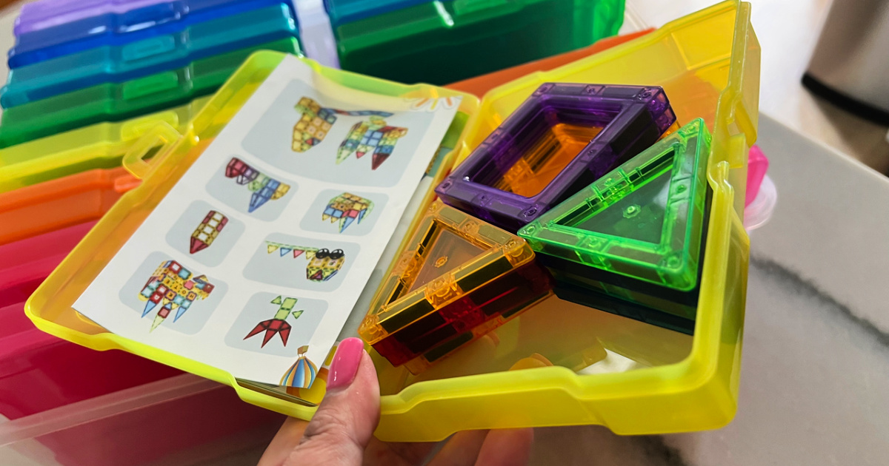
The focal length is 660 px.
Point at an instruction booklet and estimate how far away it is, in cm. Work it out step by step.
Position in the image: (274, 229)
Endpoints: (154, 346), (458, 98)
Span in pixels = sqrt((458 - 154)**2 + (346 - 98)**2) = 392 px
Physical span ~ 16.5 cm
Distance from the camera = focal length * physical span / span in pixels = 660 * 16.5 / 392 = 27.8 cm
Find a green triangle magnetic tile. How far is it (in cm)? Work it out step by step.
Position in the image: (637, 214)
Endpoints: (543, 254), (705, 177)
Span in pixels = sqrt((705 - 543)**2 + (254 - 177)**2) = 179 px
Physical span ~ 5.6 cm
Distance from the camera = focal length * physical span / span in pixels = 660 * 5.6 / 179 = 20.6 cm
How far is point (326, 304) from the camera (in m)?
0.25
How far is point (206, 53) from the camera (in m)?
0.37
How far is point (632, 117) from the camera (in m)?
0.24
